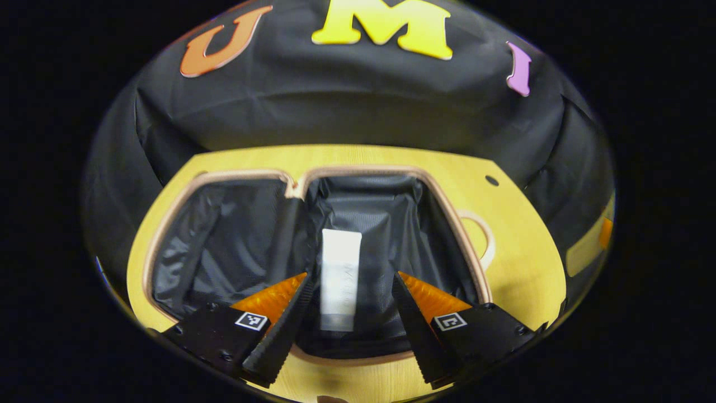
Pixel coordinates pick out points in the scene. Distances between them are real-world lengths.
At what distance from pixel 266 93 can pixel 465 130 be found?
553mm

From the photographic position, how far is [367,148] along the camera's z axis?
45.8 centimetres

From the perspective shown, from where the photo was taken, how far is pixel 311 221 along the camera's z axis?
0.251m

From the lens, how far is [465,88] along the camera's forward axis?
1.002 ft

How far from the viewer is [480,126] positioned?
40.0cm

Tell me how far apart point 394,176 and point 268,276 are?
24.6 centimetres

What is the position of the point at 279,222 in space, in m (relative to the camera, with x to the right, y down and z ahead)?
(-0.094, 0.026, 0.200)

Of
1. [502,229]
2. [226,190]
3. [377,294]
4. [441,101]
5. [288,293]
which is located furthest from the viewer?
[441,101]

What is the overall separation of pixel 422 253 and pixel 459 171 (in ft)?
1.072

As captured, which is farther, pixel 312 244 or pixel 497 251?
pixel 497 251

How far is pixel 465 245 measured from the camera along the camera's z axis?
0.179 m

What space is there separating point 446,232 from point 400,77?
384 mm

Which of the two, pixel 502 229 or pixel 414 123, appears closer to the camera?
pixel 502 229

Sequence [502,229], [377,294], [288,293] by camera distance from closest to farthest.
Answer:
[288,293], [377,294], [502,229]

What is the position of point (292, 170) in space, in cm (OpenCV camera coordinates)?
(-14.2, -8.3, 36.9)

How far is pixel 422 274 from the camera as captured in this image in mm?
209

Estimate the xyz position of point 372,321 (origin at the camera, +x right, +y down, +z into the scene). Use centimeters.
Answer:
(1.8, 15.5, 16.3)

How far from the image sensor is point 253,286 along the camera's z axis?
0.153 m

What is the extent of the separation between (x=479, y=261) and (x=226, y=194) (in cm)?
38.2

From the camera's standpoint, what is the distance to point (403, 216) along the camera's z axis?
280mm

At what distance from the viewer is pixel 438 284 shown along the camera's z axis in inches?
7.59

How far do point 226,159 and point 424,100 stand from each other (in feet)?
1.831

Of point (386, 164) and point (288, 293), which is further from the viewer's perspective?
point (386, 164)
